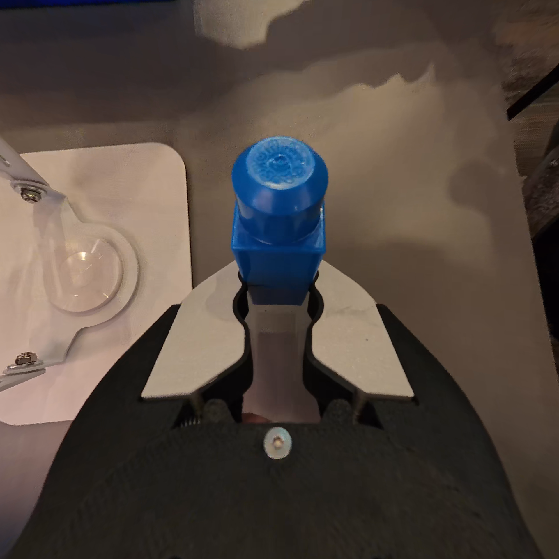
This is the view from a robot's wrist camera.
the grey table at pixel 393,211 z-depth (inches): 8
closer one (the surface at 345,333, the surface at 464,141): surface at 345,333
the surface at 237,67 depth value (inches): 9
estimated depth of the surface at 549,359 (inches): 8
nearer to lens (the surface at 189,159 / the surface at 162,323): surface at 162,323
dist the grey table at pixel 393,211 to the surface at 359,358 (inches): 7
